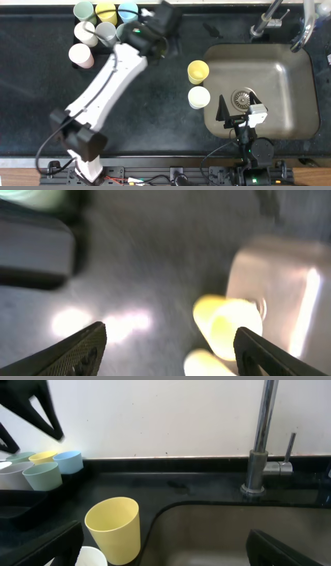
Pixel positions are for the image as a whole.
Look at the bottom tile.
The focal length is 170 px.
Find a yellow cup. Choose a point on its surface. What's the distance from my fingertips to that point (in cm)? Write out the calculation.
Where the fingertips would meet: at (165, 534), depth ≈ 9.7 cm
Yellow cup: at (114, 530), depth ≈ 21.1 cm
Forward = object depth − fingertip depth = 21.1 − 9.7 = 11.4 cm
Right of the fingertips ≈ -6.3 cm
Down from the fingertips ≈ 3.5 cm
Distance = √(forward² + right² + down²) = √(11.4² + (-6.3)² + 3.5²) = 13.5 cm
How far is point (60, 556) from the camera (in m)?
0.079
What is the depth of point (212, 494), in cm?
38.7
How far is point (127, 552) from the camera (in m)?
0.243
